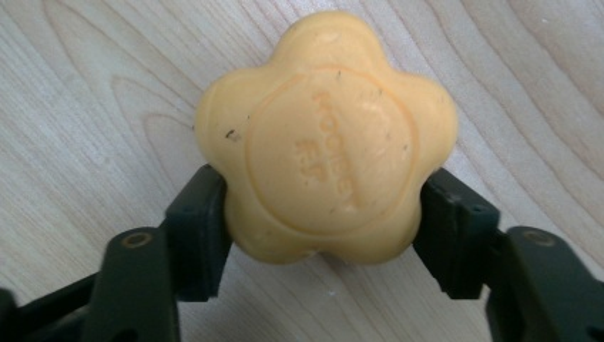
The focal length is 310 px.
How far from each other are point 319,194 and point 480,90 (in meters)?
0.072

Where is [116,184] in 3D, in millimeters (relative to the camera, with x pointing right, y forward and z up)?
(-64, 106, -5)

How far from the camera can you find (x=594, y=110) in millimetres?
101

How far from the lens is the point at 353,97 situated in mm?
61

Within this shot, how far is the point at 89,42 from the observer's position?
9.8 cm

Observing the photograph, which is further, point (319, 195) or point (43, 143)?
point (43, 143)

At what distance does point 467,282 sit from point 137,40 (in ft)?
0.381

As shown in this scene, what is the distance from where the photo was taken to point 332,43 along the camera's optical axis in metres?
0.061

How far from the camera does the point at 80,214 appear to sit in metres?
0.108

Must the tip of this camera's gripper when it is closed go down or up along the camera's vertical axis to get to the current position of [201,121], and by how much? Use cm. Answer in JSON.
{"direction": "up", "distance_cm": 1.7}

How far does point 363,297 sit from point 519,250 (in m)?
0.061

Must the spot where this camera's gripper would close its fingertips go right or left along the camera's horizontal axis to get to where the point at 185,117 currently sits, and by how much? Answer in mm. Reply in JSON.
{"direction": "left", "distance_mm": 47}

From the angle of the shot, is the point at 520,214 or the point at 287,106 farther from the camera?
the point at 520,214

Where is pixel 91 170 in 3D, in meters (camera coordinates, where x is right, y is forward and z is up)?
(-0.072, 0.105, 0.000)

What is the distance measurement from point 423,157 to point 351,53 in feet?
0.093

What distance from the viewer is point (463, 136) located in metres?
0.103

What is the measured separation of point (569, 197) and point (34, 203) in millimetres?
186

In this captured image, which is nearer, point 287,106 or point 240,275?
point 287,106

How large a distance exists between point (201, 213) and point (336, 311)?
7.1 cm

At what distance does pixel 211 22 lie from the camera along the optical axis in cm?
9.7

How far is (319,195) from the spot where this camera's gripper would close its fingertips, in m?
0.047

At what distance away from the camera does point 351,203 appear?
6.6 centimetres

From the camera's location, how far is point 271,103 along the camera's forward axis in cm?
6.3

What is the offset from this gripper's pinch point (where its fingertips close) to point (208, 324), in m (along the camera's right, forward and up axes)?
(-0.043, 0.001, -0.050)

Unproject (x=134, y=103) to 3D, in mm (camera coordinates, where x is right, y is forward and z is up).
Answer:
(-55, 101, 22)
